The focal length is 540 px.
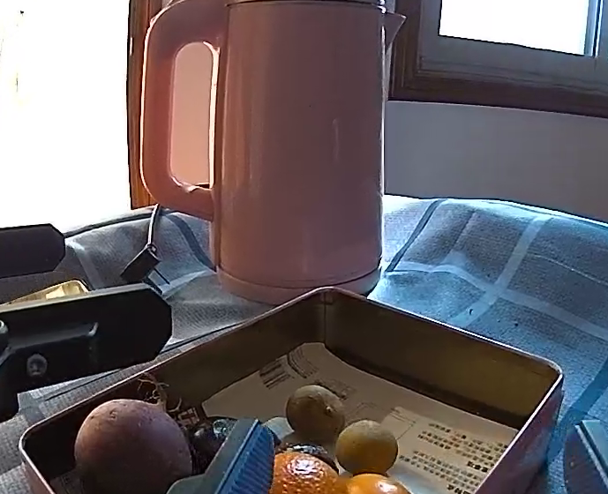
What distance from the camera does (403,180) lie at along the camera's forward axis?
120.1 cm

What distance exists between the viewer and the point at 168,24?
366mm

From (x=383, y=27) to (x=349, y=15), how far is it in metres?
0.04

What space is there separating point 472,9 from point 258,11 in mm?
1039

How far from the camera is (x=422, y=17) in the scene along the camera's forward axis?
110.3 centimetres

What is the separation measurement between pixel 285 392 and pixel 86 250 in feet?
0.79

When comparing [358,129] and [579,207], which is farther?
[579,207]

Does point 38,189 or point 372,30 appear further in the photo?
point 38,189

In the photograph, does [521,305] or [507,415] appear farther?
[521,305]

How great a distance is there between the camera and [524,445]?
0.614 feet

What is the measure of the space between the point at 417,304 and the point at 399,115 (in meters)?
0.84

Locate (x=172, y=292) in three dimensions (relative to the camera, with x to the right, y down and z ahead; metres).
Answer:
(-0.105, 0.034, 0.420)

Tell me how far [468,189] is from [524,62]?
365mm

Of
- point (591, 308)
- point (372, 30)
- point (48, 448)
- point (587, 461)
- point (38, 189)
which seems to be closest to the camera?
point (587, 461)

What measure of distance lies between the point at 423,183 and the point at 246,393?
1.00 m

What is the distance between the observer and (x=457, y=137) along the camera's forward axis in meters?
1.19

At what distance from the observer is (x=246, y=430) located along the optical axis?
11.1 cm

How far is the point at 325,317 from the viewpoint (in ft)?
1.06

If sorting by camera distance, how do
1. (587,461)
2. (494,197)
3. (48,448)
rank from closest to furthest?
(587,461)
(48,448)
(494,197)

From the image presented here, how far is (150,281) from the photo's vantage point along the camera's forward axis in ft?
1.37

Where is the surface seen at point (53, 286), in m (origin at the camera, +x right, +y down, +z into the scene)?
(-0.205, 0.028, 0.405)

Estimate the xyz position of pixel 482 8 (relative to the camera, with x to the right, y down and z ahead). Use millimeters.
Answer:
(413, -600, 1198)

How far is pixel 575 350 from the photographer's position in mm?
318
